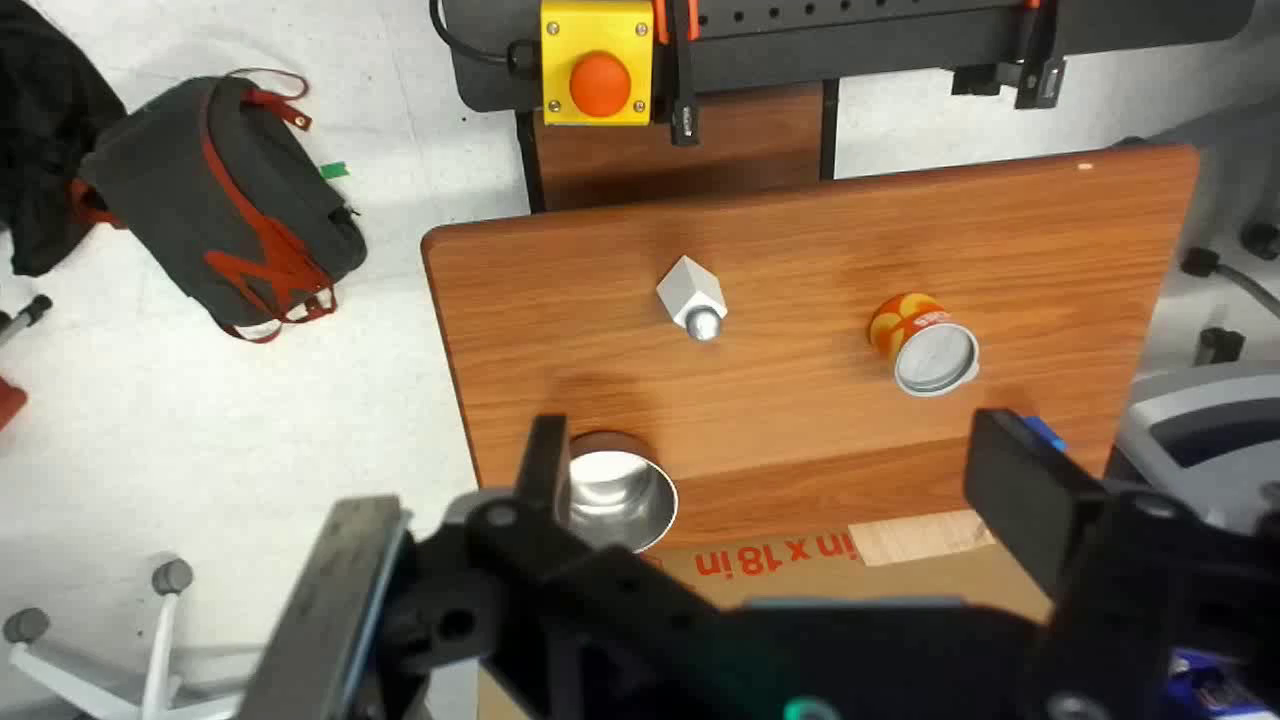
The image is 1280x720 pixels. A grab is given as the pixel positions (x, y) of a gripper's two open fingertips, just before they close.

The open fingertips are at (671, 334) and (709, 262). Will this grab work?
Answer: Yes

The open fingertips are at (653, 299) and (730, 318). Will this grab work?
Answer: Yes

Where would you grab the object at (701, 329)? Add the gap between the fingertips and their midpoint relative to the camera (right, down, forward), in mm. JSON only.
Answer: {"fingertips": [[658, 316], [734, 290]], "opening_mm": 58, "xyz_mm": [39, -42, 534]}

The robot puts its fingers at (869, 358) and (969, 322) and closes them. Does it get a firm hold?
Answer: Yes

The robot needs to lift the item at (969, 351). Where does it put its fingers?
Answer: [[875, 373], [966, 308]]

